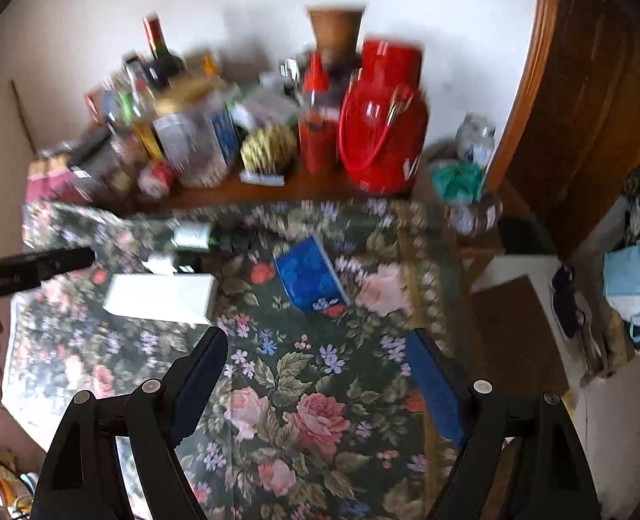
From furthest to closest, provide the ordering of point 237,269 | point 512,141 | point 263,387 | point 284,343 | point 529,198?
point 529,198 → point 512,141 → point 237,269 → point 284,343 → point 263,387

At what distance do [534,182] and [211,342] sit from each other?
1.795m

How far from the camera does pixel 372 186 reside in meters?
0.316

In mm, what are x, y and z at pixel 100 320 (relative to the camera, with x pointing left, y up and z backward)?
(289, -79, -257)

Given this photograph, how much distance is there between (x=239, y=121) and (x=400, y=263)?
33.5cm

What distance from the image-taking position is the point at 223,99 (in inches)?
12.50

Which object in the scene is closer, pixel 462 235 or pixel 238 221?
pixel 238 221

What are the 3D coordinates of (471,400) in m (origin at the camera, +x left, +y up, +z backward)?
(-0.048, -0.044, -0.066)

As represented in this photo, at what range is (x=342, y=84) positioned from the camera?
280 mm

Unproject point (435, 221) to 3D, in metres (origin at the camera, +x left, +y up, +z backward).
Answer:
(-0.144, 0.048, -0.309)

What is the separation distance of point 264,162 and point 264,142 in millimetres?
28

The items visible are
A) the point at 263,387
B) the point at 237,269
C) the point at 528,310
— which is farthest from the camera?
the point at 528,310

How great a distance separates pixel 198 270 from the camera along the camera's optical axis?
28.1 centimetres

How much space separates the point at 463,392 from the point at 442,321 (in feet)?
0.630

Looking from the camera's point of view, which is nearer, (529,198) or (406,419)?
(406,419)

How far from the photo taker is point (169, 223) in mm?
299

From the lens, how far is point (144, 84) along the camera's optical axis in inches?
11.73

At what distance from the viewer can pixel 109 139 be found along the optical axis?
0.268 meters

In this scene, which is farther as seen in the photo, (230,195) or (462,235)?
(462,235)

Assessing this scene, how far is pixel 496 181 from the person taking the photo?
69.9cm

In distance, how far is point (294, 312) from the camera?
259mm

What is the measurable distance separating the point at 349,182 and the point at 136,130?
0.365 m

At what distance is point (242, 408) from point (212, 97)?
37.0 cm
